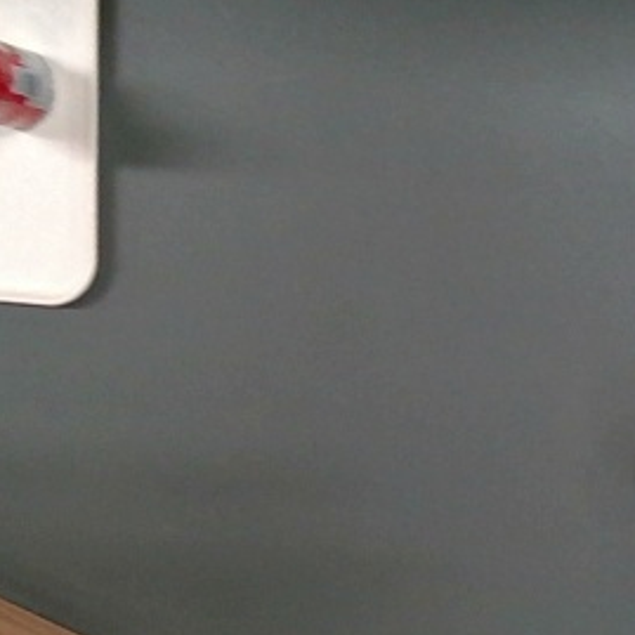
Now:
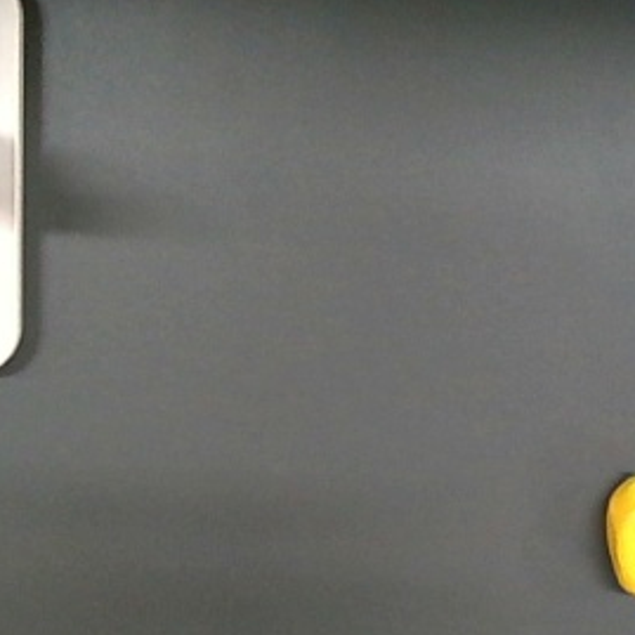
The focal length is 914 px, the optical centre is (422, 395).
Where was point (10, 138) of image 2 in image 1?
[86, 72]
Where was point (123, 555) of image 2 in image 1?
[194, 482]
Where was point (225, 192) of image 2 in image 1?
[296, 126]
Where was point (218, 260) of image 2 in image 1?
[289, 194]
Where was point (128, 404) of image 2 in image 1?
[200, 335]
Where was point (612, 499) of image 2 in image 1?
out of view
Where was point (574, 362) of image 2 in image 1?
out of view
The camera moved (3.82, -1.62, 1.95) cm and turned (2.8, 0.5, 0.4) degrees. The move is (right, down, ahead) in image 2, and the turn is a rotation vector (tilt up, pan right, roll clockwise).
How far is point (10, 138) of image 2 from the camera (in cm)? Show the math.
In image 1: (86, 72)
Lens distortion: small
Without the rotation = (86, 72) rotated by (-2.8, -0.5, -0.4) degrees = (80, 123)
Disparity in x = 80 - 10 = 70 px
Pixels from centre = 80 - 422 = -342 px
Depth = (focal length × move right - pixels from centre × move ahead) / disparity = (914 × 3.82 - (-342) × 1.95) / 70 = (3491.48 - (-666.9)) / 70 = 4158.38 / 70 = 59.4 cm
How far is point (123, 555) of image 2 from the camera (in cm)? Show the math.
In image 1: (194, 482)
Lens distortion: small
Without the rotation = (194, 482) rotated by (-2.8, -0.5, -0.4) degrees = (185, 529)
Disparity in x = 185 - 123 = 62 px
Pixels from centre = 185 - 422 = -237 px
Depth = (focal length × move right - pixels from centre × move ahead) / disparity = (914 × 3.82 - (-237) × 1.95) / 62 = (3491.48 - (-462.15)) / 62 = 3953.63 / 62 = 63.8 cm
